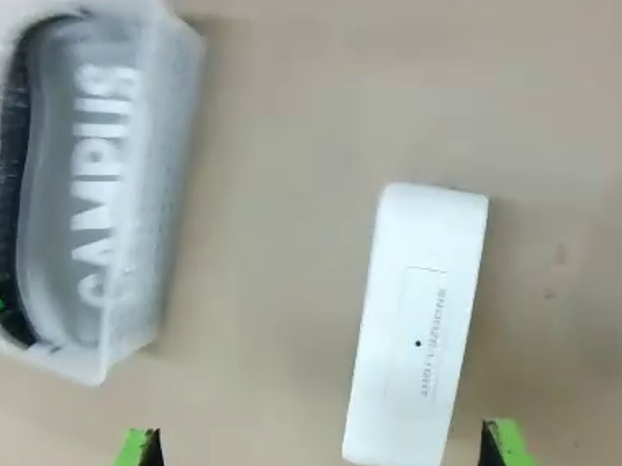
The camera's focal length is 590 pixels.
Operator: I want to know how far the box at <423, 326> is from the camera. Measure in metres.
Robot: 0.249 metres or so.
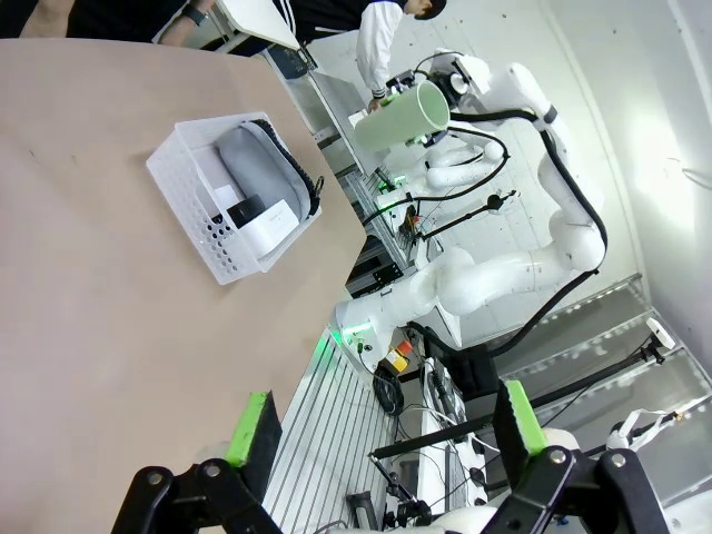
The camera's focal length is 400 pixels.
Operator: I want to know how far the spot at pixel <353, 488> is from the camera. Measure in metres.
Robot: 0.818 metres or so.
